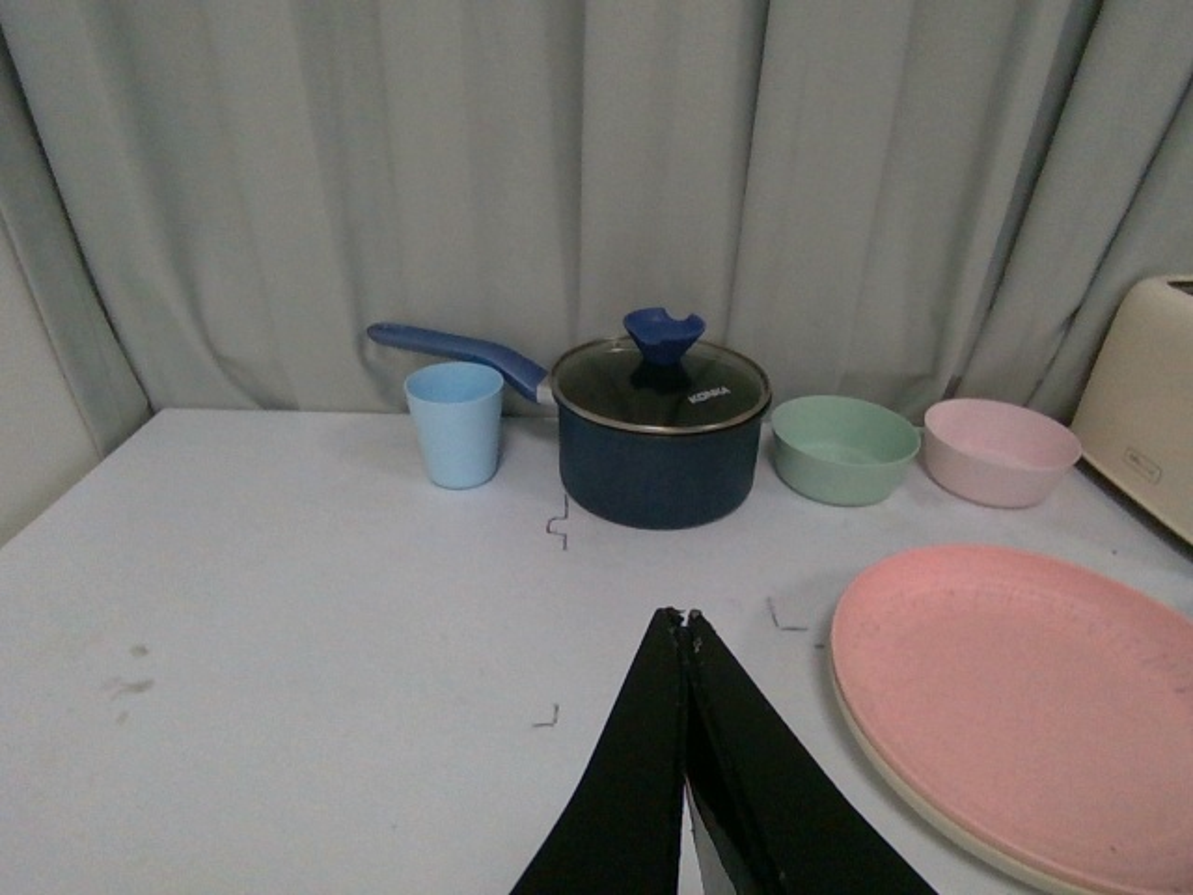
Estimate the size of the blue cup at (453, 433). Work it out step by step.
True size: about 10.2 cm
Endpoints: (453, 362), (453, 487)
Apparent size = 487 - 362 = 125 px
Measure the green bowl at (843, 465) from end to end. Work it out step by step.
True size: about 11.4 cm
Endpoints: (776, 451), (916, 451)
Apparent size = 916 - 776 = 140 px
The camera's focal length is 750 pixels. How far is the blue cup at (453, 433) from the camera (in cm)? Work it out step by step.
Distance = focal length * true size / apparent size = 750 * 10.2 / 125 = 61.2 cm
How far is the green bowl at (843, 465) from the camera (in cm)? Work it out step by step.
Distance = focal length * true size / apparent size = 750 * 11.4 / 140 = 61.1 cm
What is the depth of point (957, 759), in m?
0.372
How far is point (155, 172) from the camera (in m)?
0.559
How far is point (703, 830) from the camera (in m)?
0.082
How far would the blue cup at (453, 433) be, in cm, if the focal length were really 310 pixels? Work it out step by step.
Distance = focal length * true size / apparent size = 310 * 10.2 / 125 = 25.3 cm
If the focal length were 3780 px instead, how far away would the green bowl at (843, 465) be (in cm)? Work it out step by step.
Distance = focal length * true size / apparent size = 3780 * 11.4 / 140 = 307.8 cm
